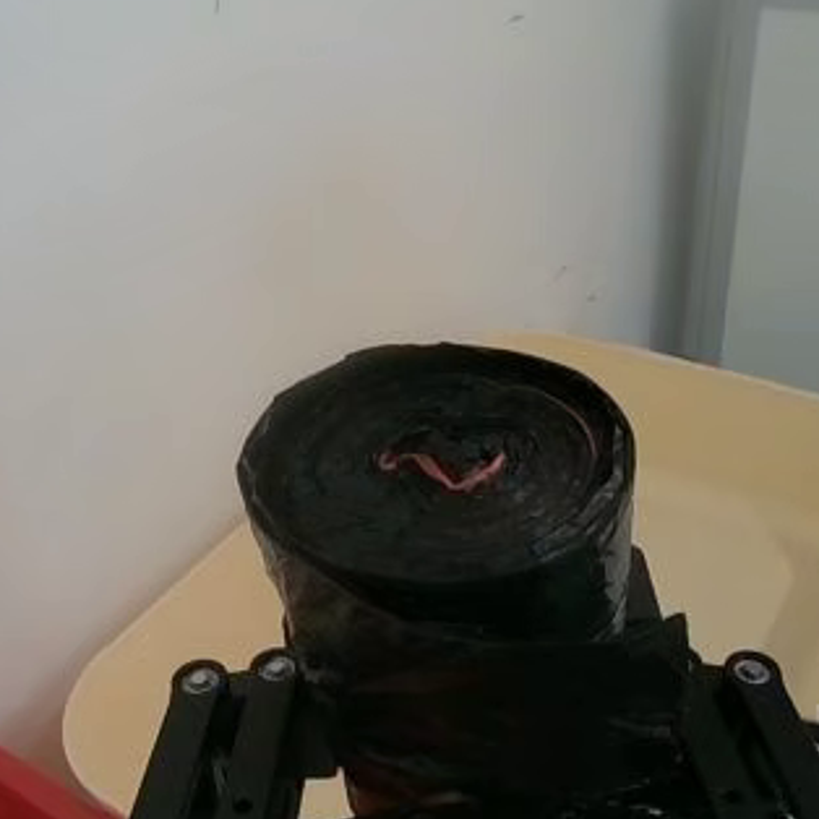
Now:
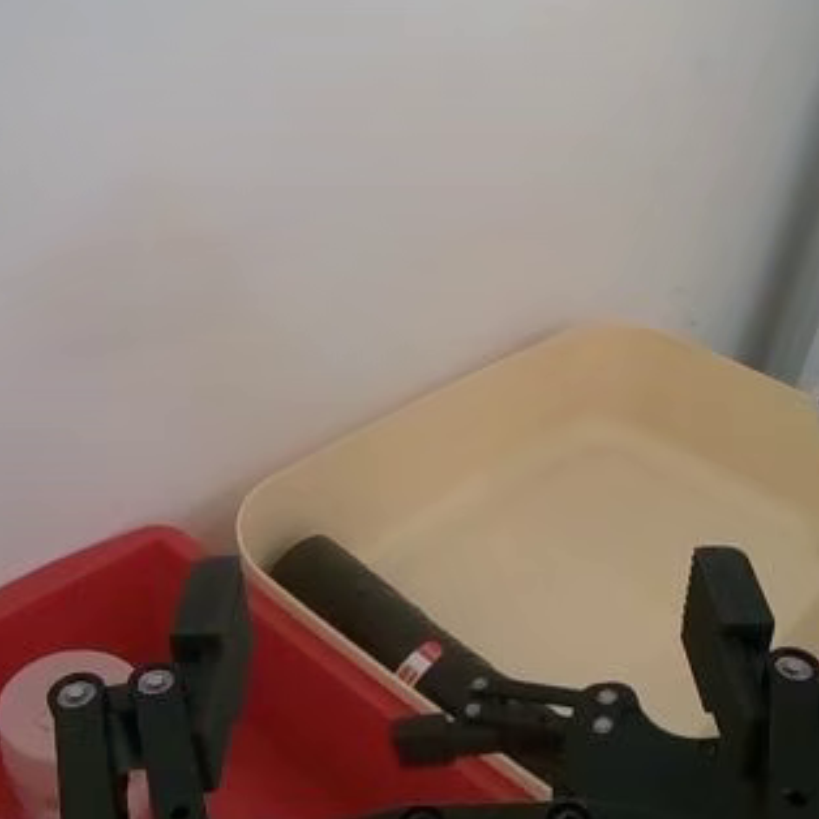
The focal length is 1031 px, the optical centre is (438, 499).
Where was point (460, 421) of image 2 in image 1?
hidden
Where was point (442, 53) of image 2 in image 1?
[171, 99]
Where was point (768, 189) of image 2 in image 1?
[641, 130]
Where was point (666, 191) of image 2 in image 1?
[519, 170]
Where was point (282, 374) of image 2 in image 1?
[84, 526]
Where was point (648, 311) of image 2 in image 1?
[537, 302]
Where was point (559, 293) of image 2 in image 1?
[422, 318]
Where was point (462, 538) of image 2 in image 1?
hidden
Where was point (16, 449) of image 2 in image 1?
out of view
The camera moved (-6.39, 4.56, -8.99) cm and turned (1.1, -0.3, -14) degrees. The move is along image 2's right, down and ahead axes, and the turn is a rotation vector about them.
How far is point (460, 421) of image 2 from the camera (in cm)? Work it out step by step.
In image 1: hidden, so can't triangulate
Depth by eye ≈ 62.6 cm
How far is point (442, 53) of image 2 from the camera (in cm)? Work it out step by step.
In image 1: (171, 99)
Lens distortion: small
Corrected for the turn = (171, 99) rotated by (-1.1, 0.3, 14) degrees = (280, 70)
Disparity in x = 280 - 442 = -162 px
Pixels from centre = 280 - 438 = -158 px
Depth = (focal length · move right - pixels from centre · move ahead) / disparity = (1031 · (-6.39) - (-158) · (-8.99)) / (-162) = (-6588.09 - 1420.42) / (-162) = -8008.51 / (-162) = 49.4 cm
